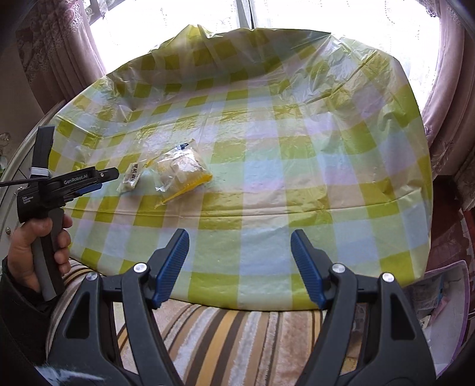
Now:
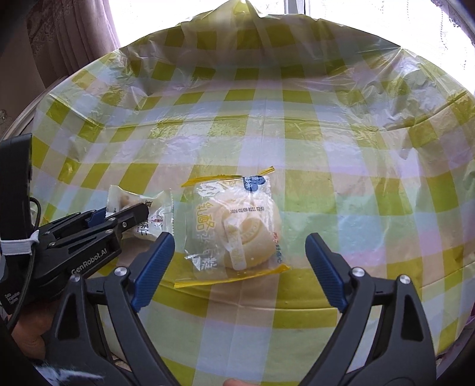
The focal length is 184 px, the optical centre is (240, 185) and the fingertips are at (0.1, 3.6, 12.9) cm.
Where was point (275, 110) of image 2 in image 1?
[218, 107]
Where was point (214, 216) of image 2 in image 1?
[166, 165]
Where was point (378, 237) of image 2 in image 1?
[278, 172]
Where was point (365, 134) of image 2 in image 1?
[285, 111]
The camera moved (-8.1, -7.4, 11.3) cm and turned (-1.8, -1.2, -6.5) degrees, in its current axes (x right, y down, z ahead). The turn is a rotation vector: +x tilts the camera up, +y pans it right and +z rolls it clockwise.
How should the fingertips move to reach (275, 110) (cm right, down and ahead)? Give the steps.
Same point in image 1: (218, 107)
Lens distortion: too large to triangulate
Depth by eye ≈ 28.7 cm
Right of the camera ≈ 6.0 cm
Down from the camera ≈ -12.6 cm
From the fingertips = (right, down, depth) − fingertips = (6.0, -12.6, 28.7) − (0.1, 3.6, 12.9) = (5.9, -16.2, 15.8) cm
Between the fingers? no
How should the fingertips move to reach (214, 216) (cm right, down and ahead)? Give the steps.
Same point in image 1: (166, 165)
Lens distortion: small
Corrected for the turn = (166, 165) rotated by (1.8, 1.2, 6.5) degrees = (173, 151)
Parallax in y = 151 − 216 = -65 px
Pixels from centre = 151 − 185 = -34 px
Depth = (focal length × move down − pixels from centre × move ahead) / parallax = (184 × (-7.4) − (-34) × 11.3) / (-65) = (-1361.6 − (-384.2)) / (-65) = -977.4 / (-65) = 15.0 cm
Right of the camera = (x − centre x) × depth / focal length = (214 − 240) × 15.0 / 184 = -2.1 cm
Down from the camera = (y − centre y) × depth / focal length = (216 − 185) × 15.0 / 184 = 2.5 cm
From the fingertips = (right, down, depth) − fingertips = (-2.1, 2.5, 15.0) − (0.1, 3.6, 12.9) = (-2.2, -1.1, 2.1) cm
Between the fingers? no
